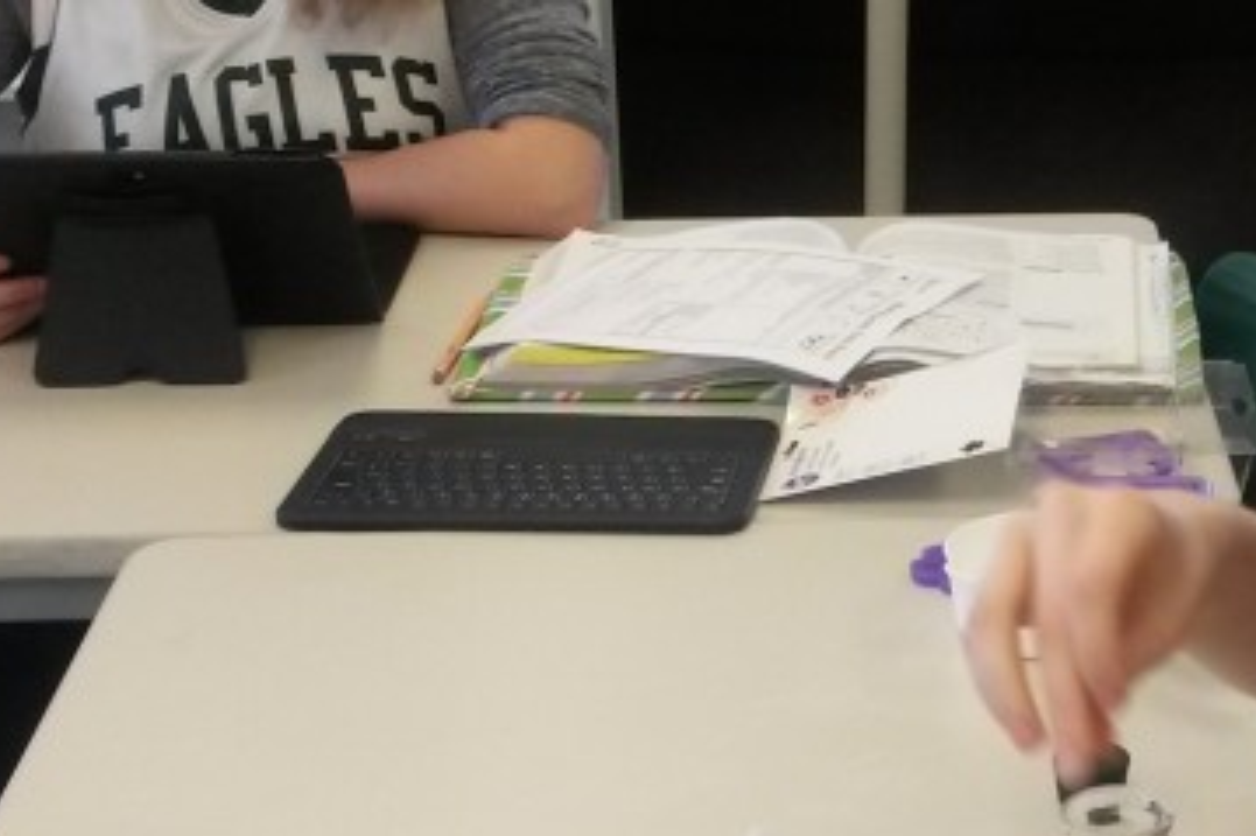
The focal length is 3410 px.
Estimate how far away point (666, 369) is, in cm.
183.3
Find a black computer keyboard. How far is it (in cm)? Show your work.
Location: (537, 473)
Edge pixels: (299, 480), (767, 466)
Size in pixels = sqrt((767 - 299)^2 + (480 - 466)^2) = 468 px
Physical size ≈ 24.0 cm
Distance = focal length * physical size / size in pixels = 3410 * 24.0 / 468 = 174.9 cm
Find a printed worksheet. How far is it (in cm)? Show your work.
Location: (897, 421)
Edge pixels: (774, 459), (1023, 383)
Size in pixels = sqrt((1023 - 774)^2 + (459 - 383)^2) = 260 px
Physical size ≈ 13.3 cm
Distance = focal length * physical size / size in pixels = 3410 * 13.3 / 260 = 174.4 cm
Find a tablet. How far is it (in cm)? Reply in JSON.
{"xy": [162, 250], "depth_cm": 187.1}
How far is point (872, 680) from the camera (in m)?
1.553
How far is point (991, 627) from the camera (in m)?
1.267
